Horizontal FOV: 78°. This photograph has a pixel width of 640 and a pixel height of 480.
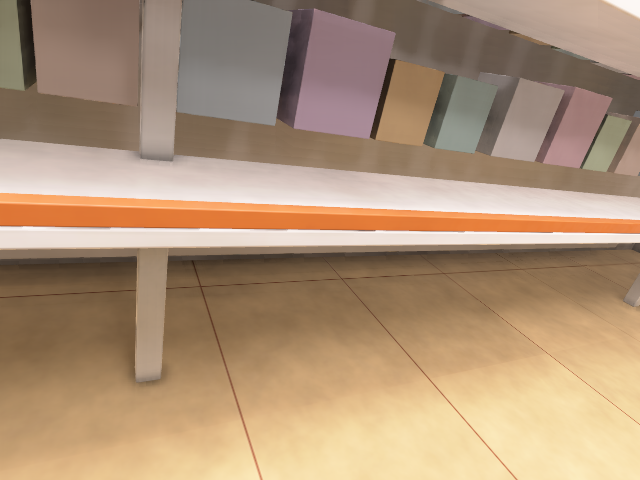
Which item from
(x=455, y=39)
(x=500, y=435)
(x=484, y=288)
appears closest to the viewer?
(x=500, y=435)

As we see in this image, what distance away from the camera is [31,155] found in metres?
0.655

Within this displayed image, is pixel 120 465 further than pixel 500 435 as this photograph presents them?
No

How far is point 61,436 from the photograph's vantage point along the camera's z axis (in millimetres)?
829

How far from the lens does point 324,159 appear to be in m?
1.470

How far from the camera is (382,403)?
1.100 metres

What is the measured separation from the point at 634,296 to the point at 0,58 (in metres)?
2.715

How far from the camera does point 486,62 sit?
1577 millimetres

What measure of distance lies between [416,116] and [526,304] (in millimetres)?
1183

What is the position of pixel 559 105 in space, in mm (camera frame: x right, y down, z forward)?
(883, -496, 1448)

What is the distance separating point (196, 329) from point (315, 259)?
73.4cm

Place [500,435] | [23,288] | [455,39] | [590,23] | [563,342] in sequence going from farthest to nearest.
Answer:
1. [563,342]
2. [455,39]
3. [23,288]
4. [500,435]
5. [590,23]

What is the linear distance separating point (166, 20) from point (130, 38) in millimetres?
174

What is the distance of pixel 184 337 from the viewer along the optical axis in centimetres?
117.8

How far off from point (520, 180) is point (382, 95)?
121.3 cm

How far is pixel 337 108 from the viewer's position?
1055 mm

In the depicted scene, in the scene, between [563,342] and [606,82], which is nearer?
[563,342]

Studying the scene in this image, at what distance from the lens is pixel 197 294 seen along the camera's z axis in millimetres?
1390

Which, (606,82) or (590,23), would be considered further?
(606,82)

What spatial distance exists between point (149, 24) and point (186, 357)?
0.828 meters

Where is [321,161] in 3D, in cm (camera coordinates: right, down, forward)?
(0.6, -29.4, 146.9)

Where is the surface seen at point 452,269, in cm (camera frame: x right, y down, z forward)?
(69.3, 15.4, 205.3)

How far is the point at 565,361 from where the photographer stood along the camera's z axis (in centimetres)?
148.3
